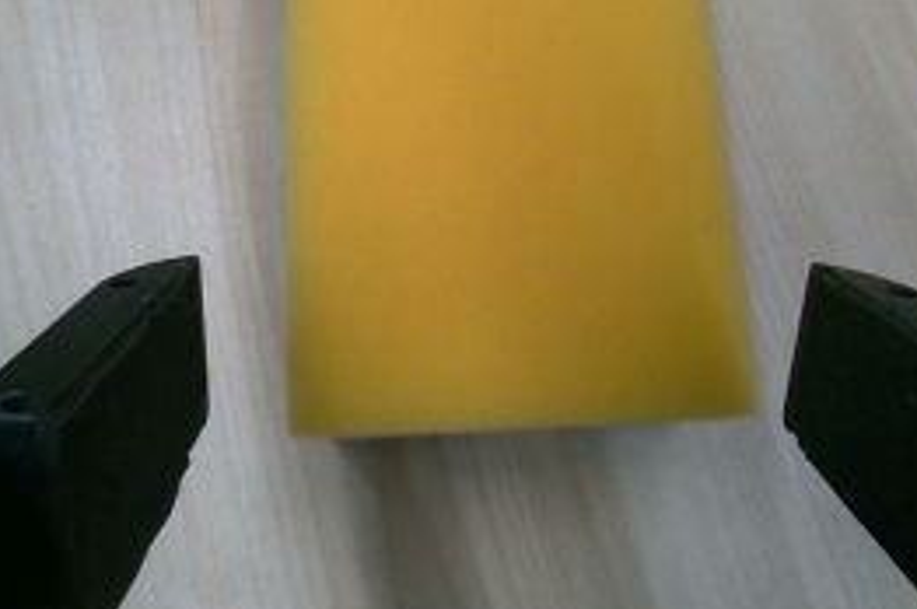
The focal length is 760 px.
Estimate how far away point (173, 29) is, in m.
0.160
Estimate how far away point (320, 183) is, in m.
0.119
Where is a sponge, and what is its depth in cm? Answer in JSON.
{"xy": [519, 274], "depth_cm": 11.6}
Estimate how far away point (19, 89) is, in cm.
15.7
